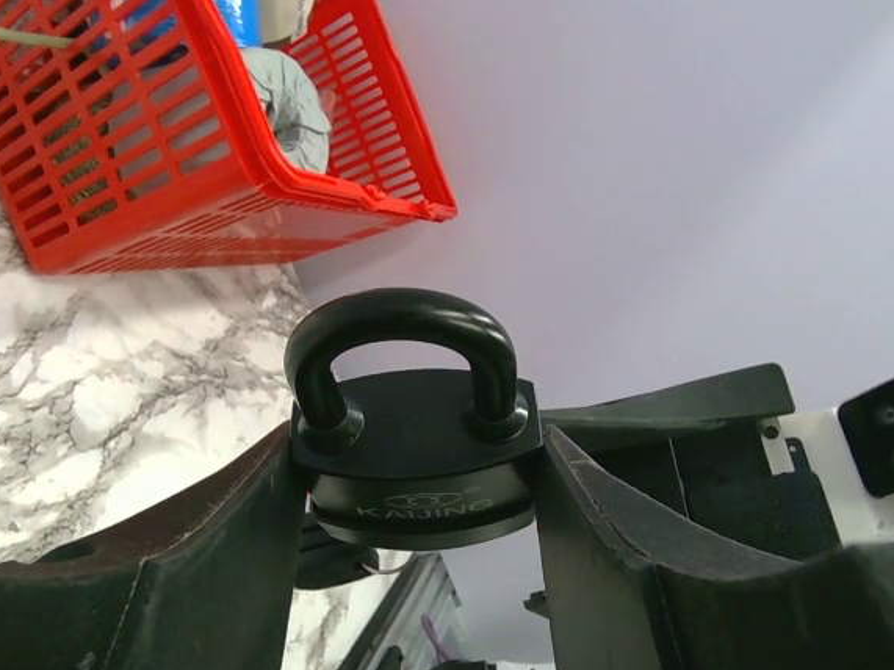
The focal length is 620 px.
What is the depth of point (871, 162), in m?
0.68
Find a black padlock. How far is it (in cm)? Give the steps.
Pixel: (417, 459)
Edges: (293, 425), (537, 412)
Size in the image = sqrt((537 - 293)**2 + (425 - 412)**2) = 244 px
Real size ~ 5.1 cm
Depth = focal length * real size / size in the image = 620 * 5.1 / 244 = 13.0 cm
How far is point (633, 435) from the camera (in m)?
0.23
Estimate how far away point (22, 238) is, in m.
0.45
